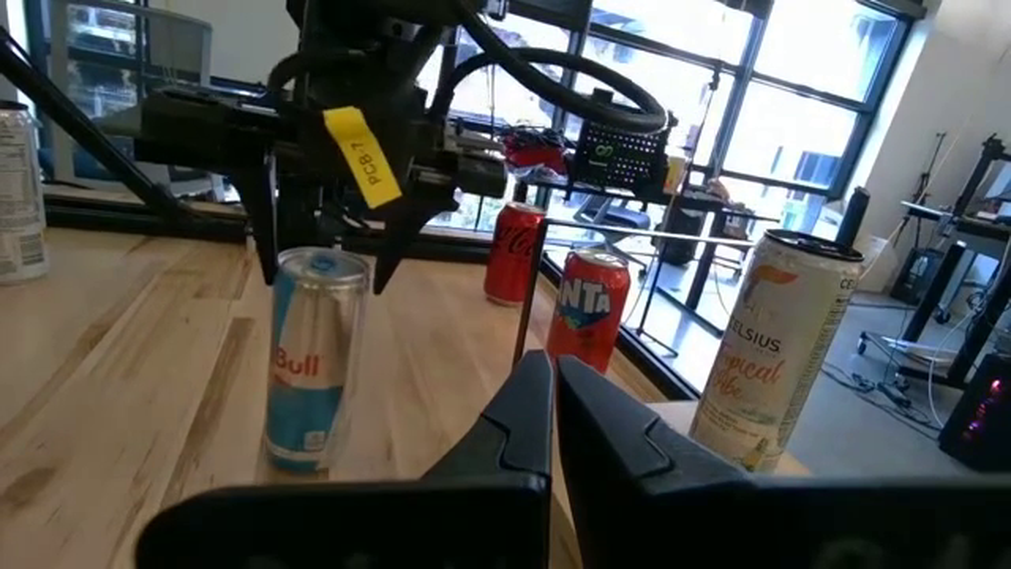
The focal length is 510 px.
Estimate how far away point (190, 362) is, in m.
0.408
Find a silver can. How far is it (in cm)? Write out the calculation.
Pixel: (22, 212)
Opposite edges: (24, 105), (24, 280)
Apparent span = 280 - 105 = 175 px
True span: about 15.5 cm
Depth = focal length * true span / apparent span = 510 * 15.5 / 175 = 45.2 cm
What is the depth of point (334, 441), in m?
0.326
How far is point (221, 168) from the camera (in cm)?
25.6
